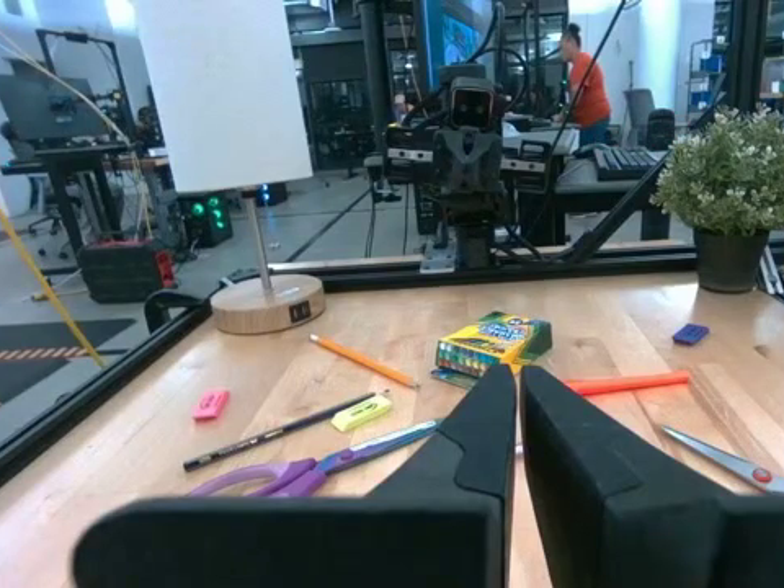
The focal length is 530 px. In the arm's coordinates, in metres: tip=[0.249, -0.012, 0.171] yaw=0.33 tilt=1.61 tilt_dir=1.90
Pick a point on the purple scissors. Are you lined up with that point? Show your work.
Purple scissors: pixel (299, 476)
Where the gripper would land if lowered straight down: below the image
Offset right in the image ≈ -0.141 m
Offset up in the image ≈ 0.213 m
Image right, in the arm's axes = (cos(yaw), sin(yaw)) = (cos(0.33), sin(0.33)) = (0.946, 0.324)
Image up, in the arm's axes = (-sin(yaw), cos(yaw)) = (-0.324, 0.946)
Move = offset right × image right + offset up × image up = -0.141 × (0.946, 0.324) + 0.213 × (-0.324, 0.946) = (-0.202, 0.156) m
New position = tip + move = (0.249, -0.012) + (-0.202, 0.156) = (0.047, 0.144) m
Length of the move = √((-0.202)² + 0.156²) = 0.255 m
Lined up (within 0.02 m)? 0.255 ≥ 0.02, so no
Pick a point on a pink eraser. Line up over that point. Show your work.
Pink eraser: pixel (213, 400)
Where the gripper would land if lowered straight down: below the image
Offset right in the image ≈ -0.254 m
Offset up in the image ≈ 0.325 m
Image right, in the arm's axes = (cos(yaw), sin(yaw)) = (cos(0.33), sin(0.33)) = (0.946, 0.324)
Image up, in the arm's axes = (-sin(yaw), cos(yaw)) = (-0.324, 0.946)
Move = offset right × image right + offset up × image up = -0.254 × (0.946, 0.324) + 0.325 × (-0.324, 0.946) = (-0.346, 0.225) m
New position = tip + move = (0.249, -0.012) + (-0.346, 0.225) = (-0.097, 0.213) m
Length of the move = √((-0.346)² + 0.225²) = 0.413 m
Lined up to begin with (within 0.02 m)? 0.413 ≥ 0.02, so no
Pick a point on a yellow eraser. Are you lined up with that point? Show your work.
Yellow eraser: pixel (365, 410)
Where the gripper would land if lowered straight down: below the image
Offset right in the image ≈ -0.112 m
Offset up in the image ≈ 0.299 m
Image right, in the arm's axes = (cos(yaw), sin(yaw)) = (cos(0.33), sin(0.33)) = (0.946, 0.324)
Image up, in the arm's axes = (-sin(yaw), cos(yaw)) = (-0.324, 0.946)
Move = offset right × image right + offset up × image up = -0.112 × (0.946, 0.324) + 0.299 × (-0.324, 0.946) = (-0.203, 0.247) m
New position = tip + move = (0.249, -0.012) + (-0.203, 0.247) = (0.046, 0.235) m
Length of the move = √((-0.203)² + 0.247²) = 0.320 m
Lined up (within 0.02 m)? 0.320 ≥ 0.02, so no
